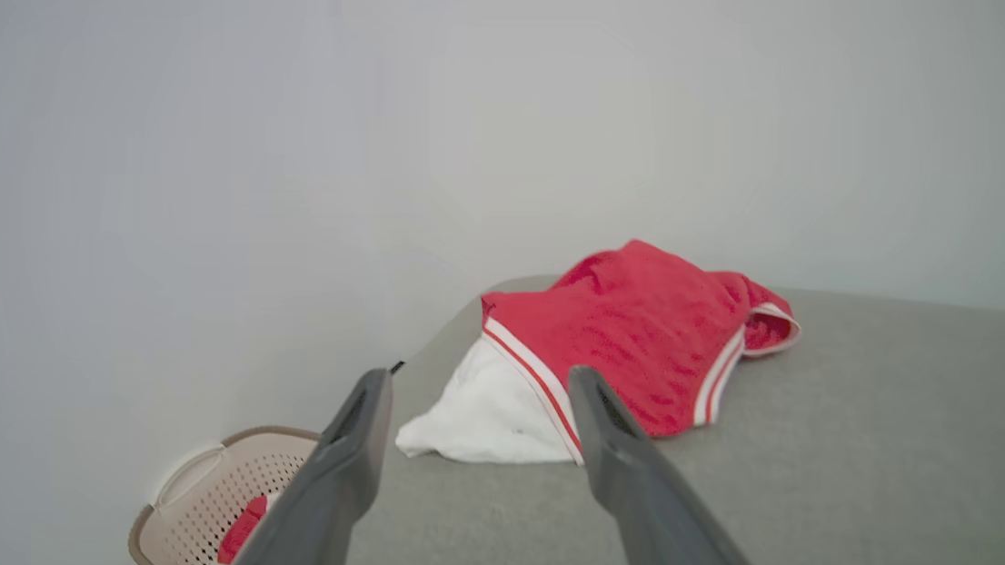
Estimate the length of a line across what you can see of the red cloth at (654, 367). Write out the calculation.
Actual span ~ 14.4 cm
Edge pixels: (612, 250), (678, 431)
Span in pixels = sqrt((678 - 612)**2 + (431 - 250)**2) = 193 px
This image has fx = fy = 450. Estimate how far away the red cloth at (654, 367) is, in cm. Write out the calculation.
Distance = focal length * actual span / span in pixels = 450 * 14.4 / 193 = 33.6 cm
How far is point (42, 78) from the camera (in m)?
0.466
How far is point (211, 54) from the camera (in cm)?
60.9
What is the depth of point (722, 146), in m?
0.551
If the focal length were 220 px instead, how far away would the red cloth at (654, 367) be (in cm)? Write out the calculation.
Distance = focal length * actual span / span in pixels = 220 * 14.4 / 193 = 16.4 cm
